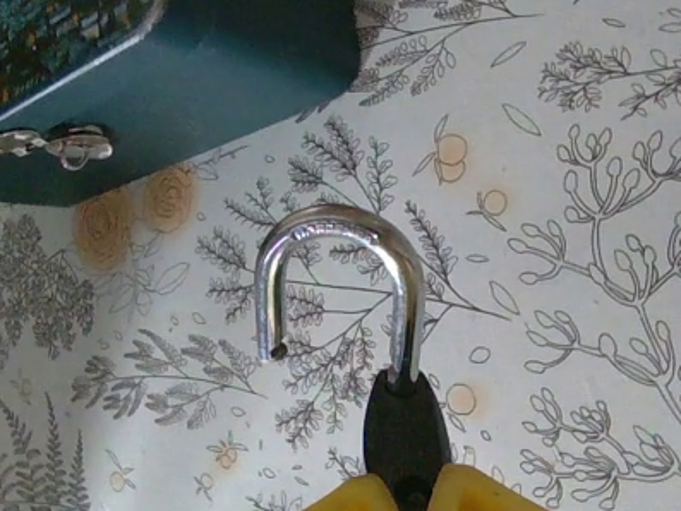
range to the silver latch near 52,146 = 20.5 centimeters.
the small padlock near 405,429 distance to camera = 10.0 centimeters.
closest to lens, point 503,259 or point 287,199 = Point 503,259.
3D distance between point 350,420 and point 381,333 = 3.0 centimeters.
Distance (the small padlock near 405,429, the silver latch near 52,146) = 15.3 centimeters.
point 381,333 z distance from camera = 20.0 centimeters.
est. distance point 275,141 to point 208,453 = 11.3 centimeters.
